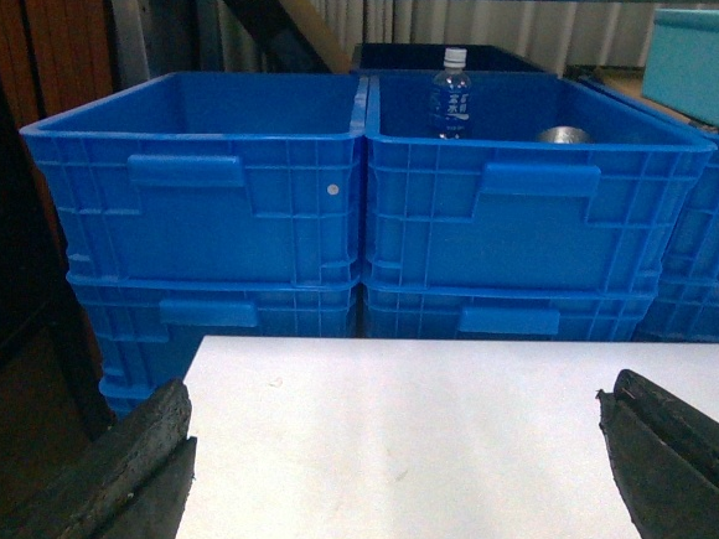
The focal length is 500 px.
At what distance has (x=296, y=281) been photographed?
0.517 metres

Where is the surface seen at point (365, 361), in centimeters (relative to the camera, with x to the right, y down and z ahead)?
(0.5, 9.2, 50.2)

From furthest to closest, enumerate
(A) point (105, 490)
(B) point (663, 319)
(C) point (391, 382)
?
(B) point (663, 319)
(C) point (391, 382)
(A) point (105, 490)

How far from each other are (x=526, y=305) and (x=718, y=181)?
223 millimetres

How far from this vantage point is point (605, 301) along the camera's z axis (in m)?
0.528

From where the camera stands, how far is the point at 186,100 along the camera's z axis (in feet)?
2.702

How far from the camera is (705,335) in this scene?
58.5 cm

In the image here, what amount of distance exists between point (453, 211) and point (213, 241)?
0.768 ft

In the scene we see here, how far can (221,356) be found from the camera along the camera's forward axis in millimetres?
504

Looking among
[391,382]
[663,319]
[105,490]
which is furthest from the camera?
[663,319]

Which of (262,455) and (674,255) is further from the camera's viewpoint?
(674,255)

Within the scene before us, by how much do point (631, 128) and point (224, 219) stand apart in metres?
0.467

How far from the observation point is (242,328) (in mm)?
547

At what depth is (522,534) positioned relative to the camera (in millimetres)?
338

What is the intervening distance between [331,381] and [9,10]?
0.752m

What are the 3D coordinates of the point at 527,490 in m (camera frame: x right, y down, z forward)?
(0.126, 0.166, 0.371)

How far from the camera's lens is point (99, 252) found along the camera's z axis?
50.4cm

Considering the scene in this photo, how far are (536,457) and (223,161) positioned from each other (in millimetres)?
360

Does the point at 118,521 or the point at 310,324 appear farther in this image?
the point at 310,324

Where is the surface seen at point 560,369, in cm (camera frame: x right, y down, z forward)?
(19.9, 10.0, 49.4)

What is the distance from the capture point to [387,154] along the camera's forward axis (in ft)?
1.495

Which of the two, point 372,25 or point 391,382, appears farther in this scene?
point 372,25

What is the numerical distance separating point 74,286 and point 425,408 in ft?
1.255
